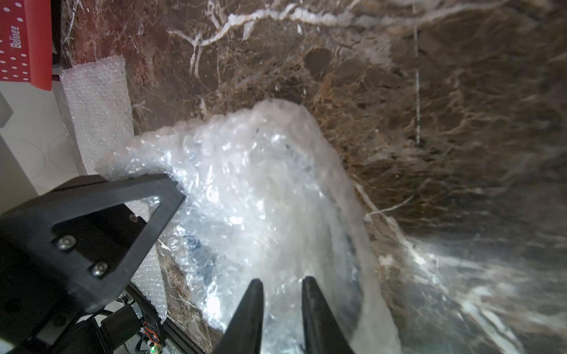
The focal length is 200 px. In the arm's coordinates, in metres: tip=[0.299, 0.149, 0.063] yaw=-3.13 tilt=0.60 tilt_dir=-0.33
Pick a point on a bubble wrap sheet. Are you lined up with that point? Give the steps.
Bubble wrap sheet: pixel (95, 87)
Where the gripper would land if lowered vertically: (326, 235)
Error right in the picture ≈ -0.372 m
Error up in the picture ≈ 0.112 m
Picture right, in the arm's axes = (cos(yaw), sin(yaw)) = (cos(-3.13), sin(-3.13)) = (-1.000, -0.012)
Picture up, in the arm's axes = (-sin(yaw), cos(yaw)) = (0.012, -1.000)
Move = error right × picture right + error up × picture up = -0.372 × (-1.000, -0.012) + 0.112 × (0.012, -1.000) = (0.373, -0.108) m
New position = tip + move = (0.299, 0.149) + (0.373, -0.108) = (0.672, 0.041) m
Length of the move = √(0.373² + (-0.108)²) = 0.388 m
Lined up (within 0.02 m)? 0.388 ≥ 0.02, so no
